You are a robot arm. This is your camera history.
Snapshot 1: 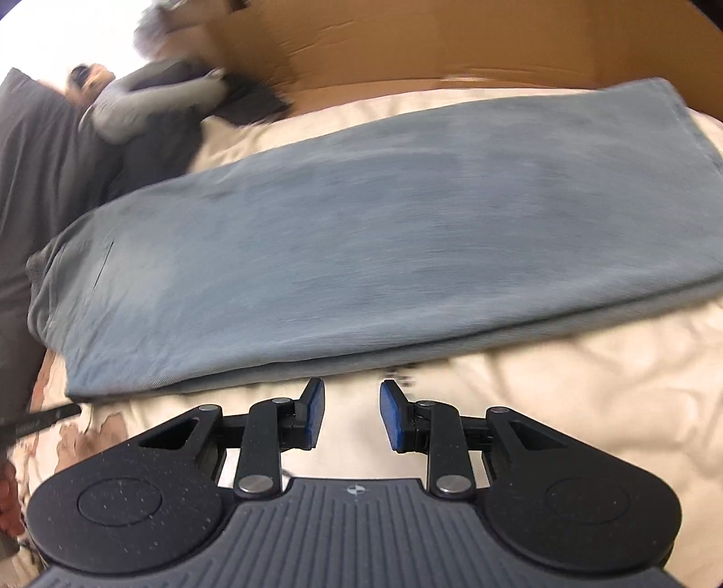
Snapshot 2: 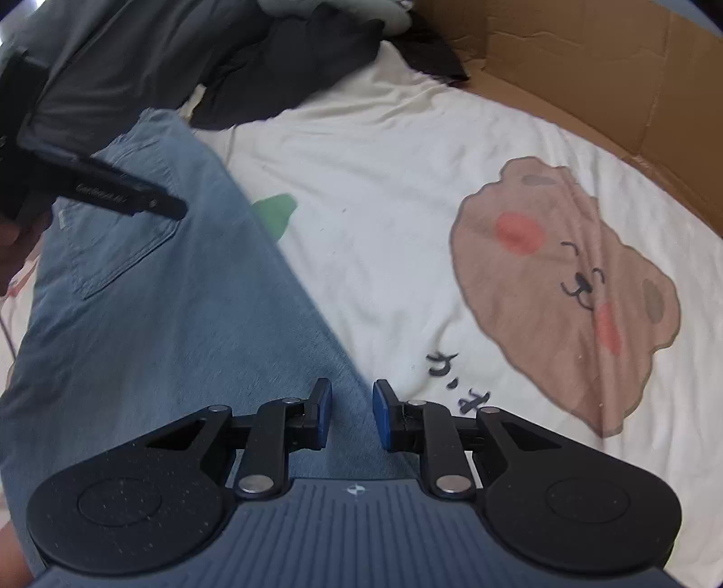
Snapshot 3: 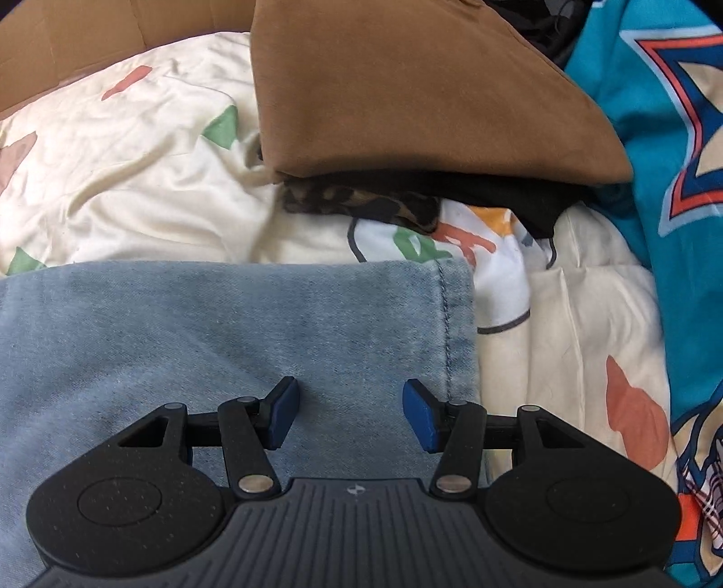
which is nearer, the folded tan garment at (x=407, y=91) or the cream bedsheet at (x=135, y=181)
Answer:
The folded tan garment
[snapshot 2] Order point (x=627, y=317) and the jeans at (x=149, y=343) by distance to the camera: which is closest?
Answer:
Point (x=627, y=317)
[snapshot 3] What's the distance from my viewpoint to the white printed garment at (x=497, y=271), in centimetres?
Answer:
18.4 centimeters
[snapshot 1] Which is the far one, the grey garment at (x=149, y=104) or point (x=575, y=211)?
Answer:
The grey garment at (x=149, y=104)
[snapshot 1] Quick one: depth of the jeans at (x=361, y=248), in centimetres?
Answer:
22.8 centimeters
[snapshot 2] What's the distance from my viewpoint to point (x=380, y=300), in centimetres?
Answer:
20.2 centimeters
